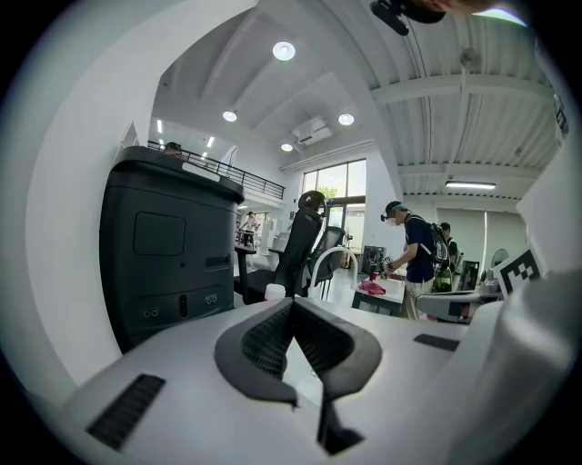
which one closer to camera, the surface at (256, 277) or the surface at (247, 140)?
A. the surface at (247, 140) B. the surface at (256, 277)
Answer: B
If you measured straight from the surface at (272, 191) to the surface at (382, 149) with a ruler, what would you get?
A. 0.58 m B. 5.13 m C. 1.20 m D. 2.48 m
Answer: B
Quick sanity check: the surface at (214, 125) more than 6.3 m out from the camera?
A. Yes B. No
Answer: B
